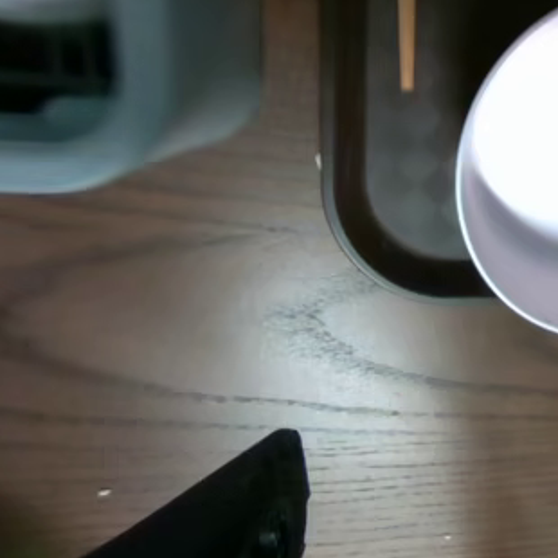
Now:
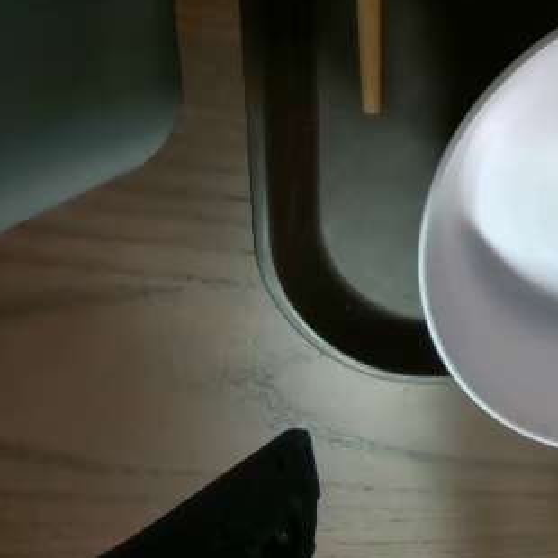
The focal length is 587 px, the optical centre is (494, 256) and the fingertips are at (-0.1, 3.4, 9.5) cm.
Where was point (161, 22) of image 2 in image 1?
[255, 24]
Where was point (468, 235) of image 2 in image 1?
[481, 188]
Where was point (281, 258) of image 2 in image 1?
[338, 201]
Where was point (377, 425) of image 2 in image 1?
[402, 354]
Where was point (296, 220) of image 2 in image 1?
[348, 173]
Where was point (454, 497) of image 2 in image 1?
[467, 421]
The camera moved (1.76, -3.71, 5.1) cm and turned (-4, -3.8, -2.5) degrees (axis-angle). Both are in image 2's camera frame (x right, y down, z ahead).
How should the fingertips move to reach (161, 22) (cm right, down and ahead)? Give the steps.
Match in image 1: (255, 24)
Lens distortion: small
With the camera's turn undone = (255, 24) rotated by (4, 3.8, 2.5) degrees = (304, -28)
Disparity in x = 304 - 161 = 143 px
Pixels from centre = 304 - 494 = -190 px
Depth = (focal length × move right - pixels from centre × move ahead) / disparity = (587 × 1.76 - (-190) × 5.1) / 143 = (1033.12 - (-969)) / 143 = 2002.12 / 143 = 14.0 cm
Right of the camera ≈ -8.1 cm
Down from the camera ≈ -5.7 cm
Offset = (right, down, depth) - fingertips = (-8.1, -5.7, 14.0) - (-0.1, 3.4, 9.5) = (-8.0, -9.1, 4.5) cm
Between the fingers? no
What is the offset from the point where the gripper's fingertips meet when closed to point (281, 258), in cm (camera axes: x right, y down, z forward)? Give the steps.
Match in image 1: (338, 201)
Lens distortion: small
With the camera's turn undone = (338, 201) rotated by (4, 3.8, 2.5) degrees = (381, 155)
Disparity in y = 155 - 258 = -103 px
Pixels from centre = 155 - 256 = -101 px
Depth = (focal length × move down - pixels from centre × move ahead) / disparity = (587 × (-3.71) - (-101) × 5.1) / (-103) = (-2177.77 - (-515.1)) / (-103) = -1662.67 / (-103) = 16.1 cm
Right of the camera = (x - centre x) × depth / focal length = (281 - 494) × 16.1 / 587 = -5.8 cm
Down from the camera = (y - centre y) × depth / focal length = (258 - 256) × 16.1 / 587 = 0.1 cm
Offset = (right, down, depth) - fingertips = (-5.8, 0.1, 16.1) - (-0.1, 3.4, 9.5) = (-5.7, -3.3, 6.6) cm
Between the fingers? no
